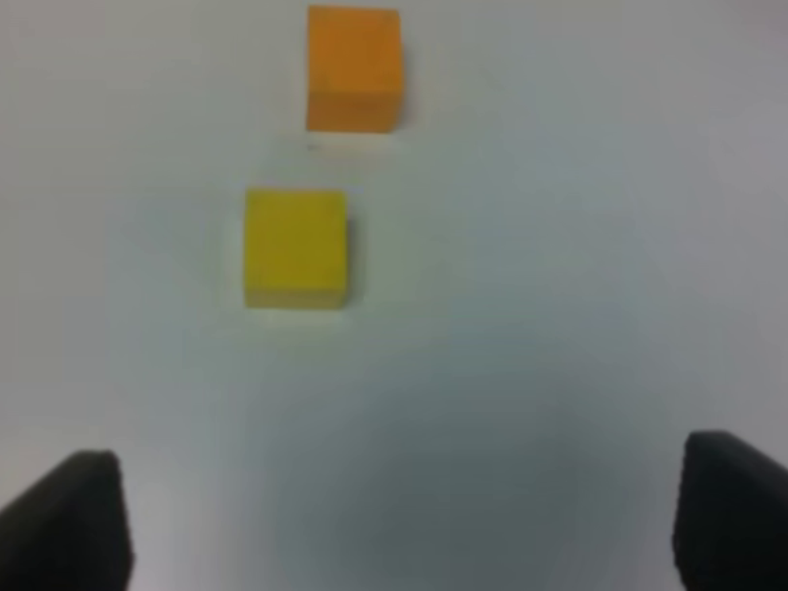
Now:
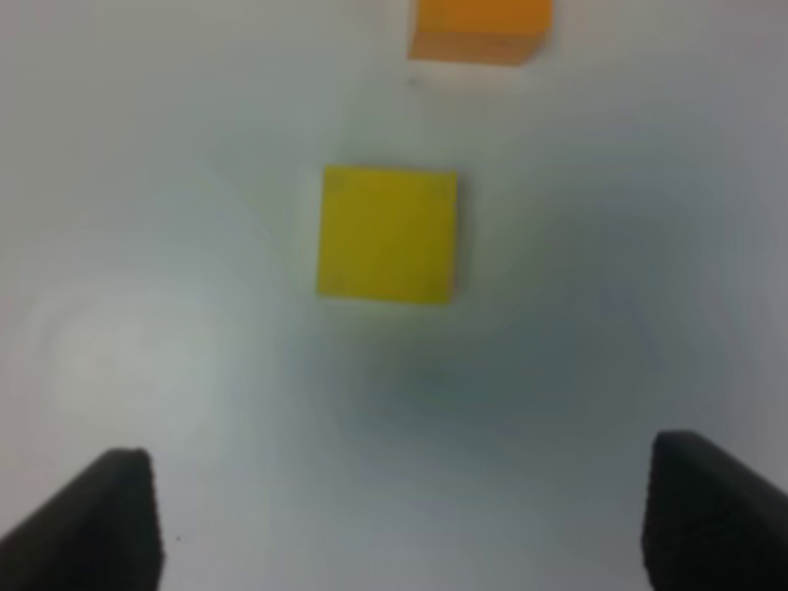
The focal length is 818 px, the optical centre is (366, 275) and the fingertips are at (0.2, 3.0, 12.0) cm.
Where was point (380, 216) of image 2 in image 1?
[290, 223]
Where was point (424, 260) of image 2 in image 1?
[325, 254]
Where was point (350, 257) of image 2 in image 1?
[268, 255]
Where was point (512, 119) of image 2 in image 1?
[387, 171]
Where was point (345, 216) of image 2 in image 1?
[263, 225]
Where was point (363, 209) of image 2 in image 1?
[276, 219]
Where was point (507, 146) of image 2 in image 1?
[385, 189]
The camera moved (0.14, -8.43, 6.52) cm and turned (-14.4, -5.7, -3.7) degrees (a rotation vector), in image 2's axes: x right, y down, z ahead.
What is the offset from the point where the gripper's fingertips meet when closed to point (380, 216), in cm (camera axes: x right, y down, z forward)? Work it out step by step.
Same point in image 1: (290, 223)
Lens distortion: small
Without the rotation = (290, 223) rotated by (14.4, 5.7, 3.7) degrees = (381, 7)
Disparity in y = 7 − 216 = -209 px
Pixels from centre = 7 − 275 = -268 px
Depth = (focal length × move down − pixels from centre × move ahead) / disparity = (818 × (-8.43) − (-268) × 6.52) / (-209) = (-6895.74 − (-1747.36)) / (-209) = -5148.38 / (-209) = 24.6 cm
Right of the camera = (x − centre x) × depth / focal length = (380 − 366) × 24.6 / 818 = 0.4 cm
Down from the camera = (y − centre y) × depth / focal length = (216 − 275) × 24.6 / 818 = -1.8 cm
Offset = (right, down, depth) − fingertips = (0.4, -1.8, 24.6) − (0.2, 3.0, 12.0) = (0.2, -4.8, 12.6) cm
Between the fingers? no
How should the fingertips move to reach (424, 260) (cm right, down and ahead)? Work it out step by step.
Same point in image 1: (325, 254)
Lens distortion: small
Without the rotation = (325, 254) rotated by (14.4, 5.7, 3.7) degrees = (415, 42)
Disparity in y = 42 − 260 = -218 px
Pixels from centre = 42 − 275 = -233 px
Depth = (focal length × move down − pixels from centre × move ahead) / disparity = (818 × (-8.43) − (-233) × 6.52) / (-218) = (-6895.74 − (-1519.16)) / (-218) = -5376.58 / (-218) = 24.7 cm
Right of the camera = (x − centre x) × depth / focal length = (424 − 366) × 24.7 / 818 = 1.8 cm
Down from the camera = (y − centre y) × depth / focal length = (260 − 275) × 24.7 / 818 = -0.5 cm
Offset = (right, down, depth) − fingertips = (1.8, -0.5, 24.7) − (0.2, 3.0, 12.0) = (1.6, -3.5, 12.7) cm
Between the fingers? no
